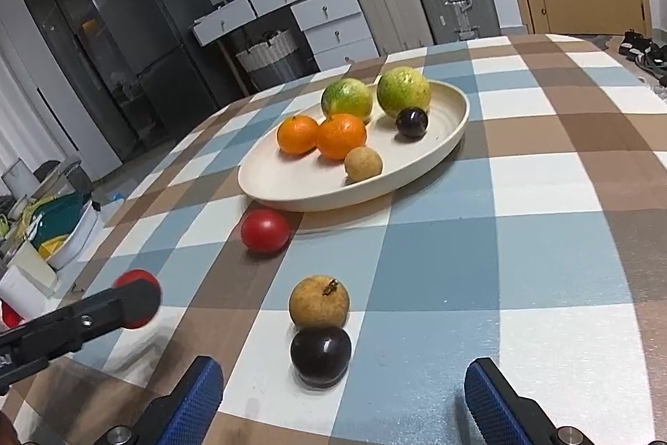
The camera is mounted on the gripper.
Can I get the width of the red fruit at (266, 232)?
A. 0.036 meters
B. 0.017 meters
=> A. 0.036 meters
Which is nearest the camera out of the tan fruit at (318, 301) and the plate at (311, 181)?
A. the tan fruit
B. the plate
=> A. the tan fruit
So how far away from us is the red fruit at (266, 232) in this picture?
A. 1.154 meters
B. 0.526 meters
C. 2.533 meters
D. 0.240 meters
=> D. 0.240 meters
